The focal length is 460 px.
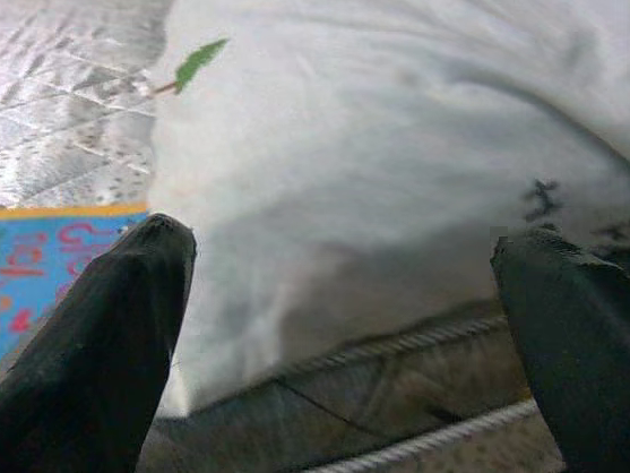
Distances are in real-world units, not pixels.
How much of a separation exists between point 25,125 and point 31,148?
0.222ft

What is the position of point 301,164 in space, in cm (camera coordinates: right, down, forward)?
(-0.6, -3.2, 20.8)

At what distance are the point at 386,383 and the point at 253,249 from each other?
0.117 m

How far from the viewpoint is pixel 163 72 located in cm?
32.7

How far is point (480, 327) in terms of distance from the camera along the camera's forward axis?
27.2 centimetres

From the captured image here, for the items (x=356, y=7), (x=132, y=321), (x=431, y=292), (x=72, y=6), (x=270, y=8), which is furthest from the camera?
(x=72, y=6)

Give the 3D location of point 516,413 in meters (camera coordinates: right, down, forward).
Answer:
(0.126, 0.111, 0.296)

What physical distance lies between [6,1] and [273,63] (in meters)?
1.146

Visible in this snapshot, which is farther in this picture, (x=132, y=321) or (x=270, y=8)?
(x=270, y=8)

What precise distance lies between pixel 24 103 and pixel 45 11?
56.0cm

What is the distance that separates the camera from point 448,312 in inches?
10.12

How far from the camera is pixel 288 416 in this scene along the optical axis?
10.02 inches

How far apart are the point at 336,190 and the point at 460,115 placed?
6.6 centimetres

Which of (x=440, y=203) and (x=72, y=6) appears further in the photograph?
(x=72, y=6)

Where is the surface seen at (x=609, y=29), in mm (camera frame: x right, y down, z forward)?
(142, -100, 223)

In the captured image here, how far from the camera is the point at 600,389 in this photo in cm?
6.8

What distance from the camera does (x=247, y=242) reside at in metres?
0.210

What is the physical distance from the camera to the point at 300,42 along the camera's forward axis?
0.825 ft

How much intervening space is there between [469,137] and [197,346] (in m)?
0.157

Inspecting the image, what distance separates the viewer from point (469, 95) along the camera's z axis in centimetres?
21.1

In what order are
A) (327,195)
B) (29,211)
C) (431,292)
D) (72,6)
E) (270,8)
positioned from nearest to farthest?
1. (327,195)
2. (431,292)
3. (270,8)
4. (29,211)
5. (72,6)

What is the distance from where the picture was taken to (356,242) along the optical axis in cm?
20.9
